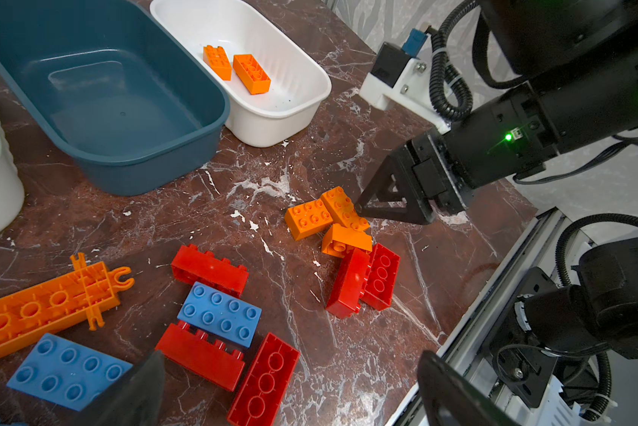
### How wide is the glossy studded orange brick at (307, 217), for grasping purposes? A rough figure will do.
35 mm, roughly.

### distance from the glossy studded orange brick at (307, 217) to the blue brick at (65, 373)? A rough figure will do.
approx 233 mm

### What would a ruler say the glossy studded orange brick at (307, 217) is, lengthwise? A rough figure will do.
50 mm end to end.

### Compare the blue brick at (65, 373) with the glossy studded orange brick at (307, 217): which one is closer to the camera?
The blue brick, it seems.

